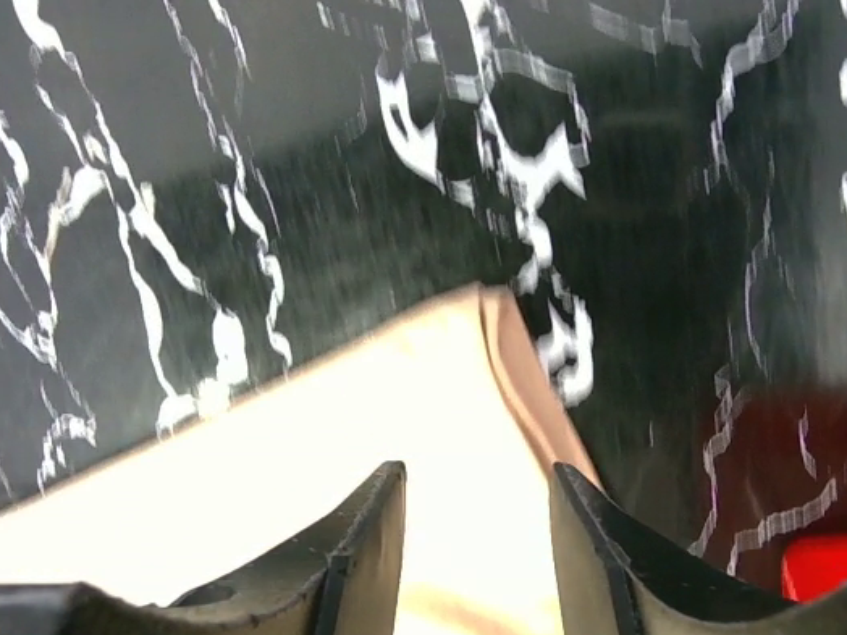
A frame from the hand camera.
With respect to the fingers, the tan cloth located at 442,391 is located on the left.
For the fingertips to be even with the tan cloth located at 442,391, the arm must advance 4.3 cm.
